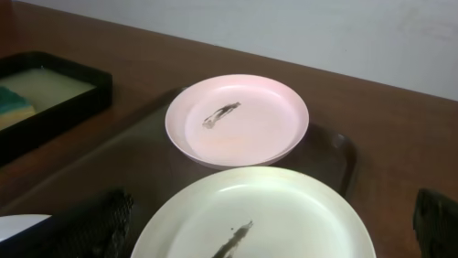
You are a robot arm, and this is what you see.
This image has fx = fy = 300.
(1) Which way — right or left — should the gripper move to line up with the brown tray at (135, 162)?
a: left b: right
Solution: a
(2) Is a 10 cm forward movement of the gripper going to undershoot the small tray at (5, 145) with the fingertips?
a: No b: Yes
Solution: b
(3) Should the gripper move to the right or to the left in order to line up with the small tray at (5, 145)?
a: left b: right
Solution: a
(4) Along the gripper's pointing axis, does a displacement of 40 cm leave the fingertips short of the plane level with the brown tray at (135, 162)?
a: No b: Yes
Solution: a
